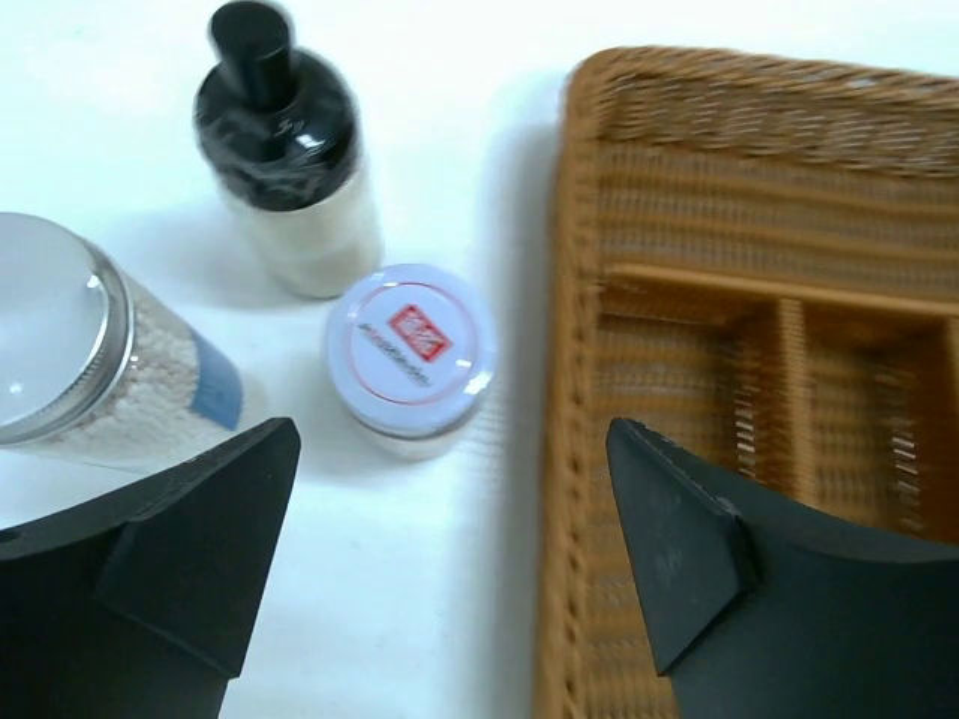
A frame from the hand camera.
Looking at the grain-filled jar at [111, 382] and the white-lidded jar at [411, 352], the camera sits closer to the grain-filled jar.
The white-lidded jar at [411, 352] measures 6 cm across.
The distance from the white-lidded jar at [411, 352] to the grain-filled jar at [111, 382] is 9 cm.
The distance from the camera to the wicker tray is 33 cm.
